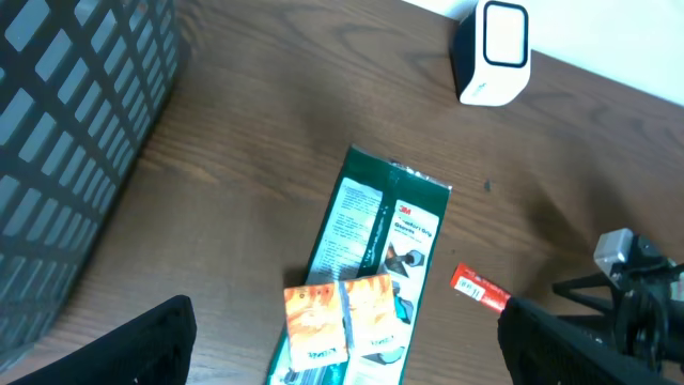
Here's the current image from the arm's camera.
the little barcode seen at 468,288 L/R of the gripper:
right
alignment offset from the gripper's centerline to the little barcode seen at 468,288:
right 15.1 cm, down 21.9 cm
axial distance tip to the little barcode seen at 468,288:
26.0 cm
